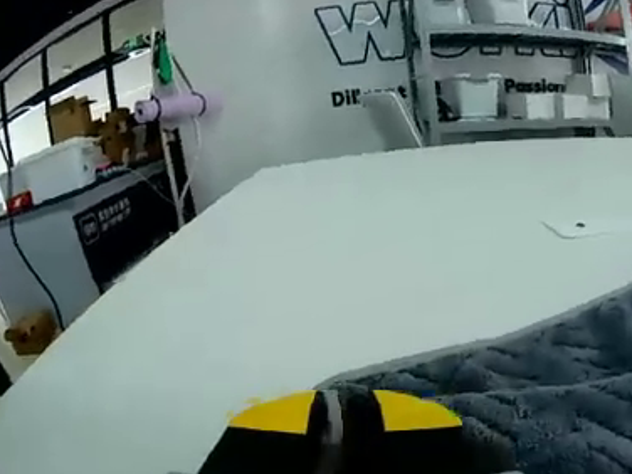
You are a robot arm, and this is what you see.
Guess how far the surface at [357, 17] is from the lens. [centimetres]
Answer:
~225.1 centimetres.
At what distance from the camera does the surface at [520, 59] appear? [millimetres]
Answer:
~2045 millimetres.
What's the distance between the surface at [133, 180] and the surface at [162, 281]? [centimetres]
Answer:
~203.0 centimetres.
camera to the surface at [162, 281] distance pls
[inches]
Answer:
~13.3 inches.
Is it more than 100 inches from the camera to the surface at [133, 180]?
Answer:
No.
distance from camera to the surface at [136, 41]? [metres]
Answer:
~3.064 metres.
